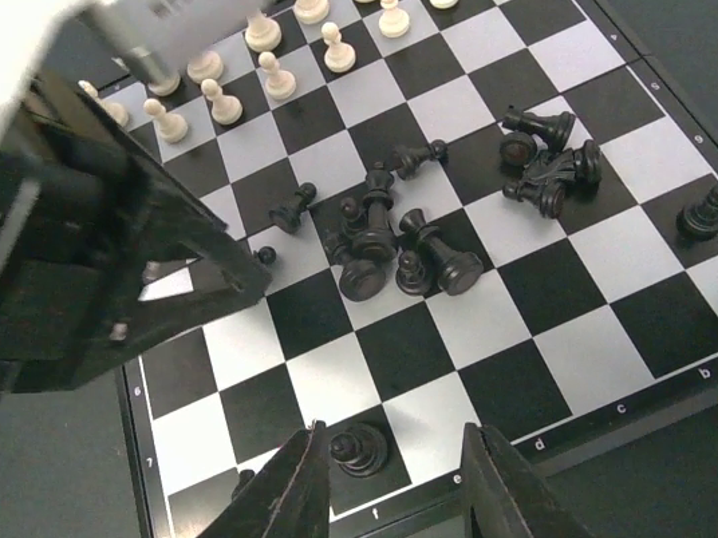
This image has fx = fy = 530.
Which of these is closer to the viewer: the surface at column 454, row 534 or the surface at column 6, row 420? Answer in JSON.
Answer:
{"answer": "surface at column 454, row 534"}
Report the depth value at the surface at column 90, row 431. Give it in centimetres. Answer in JSON.
Answer:
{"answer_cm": 24.5}
Compute the depth of the surface at column 295, row 236 in camera coordinates. Give it in centimetres. Answer in JSON.
Answer:
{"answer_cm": 23.9}
If I'm looking through this camera, how far away is the surface at column 232, row 440 in centimetres? Answer in JSON.
Answer:
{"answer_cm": 21.2}
What's the distance between the surface at column 115, row 242 and the surface at column 454, row 534 in centimetres? Answer in JSON.
Answer:
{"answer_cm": 15.5}
how far the surface at column 6, row 420 from the surface at column 295, row 236
Give it in centimetres. Answer in JSON.
Answer:
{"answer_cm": 17.0}
How far apart, point to point, are the surface at column 649, row 283 and the surface at column 232, row 440 in centimetres? Answer in JSON.
Answer:
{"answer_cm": 17.4}
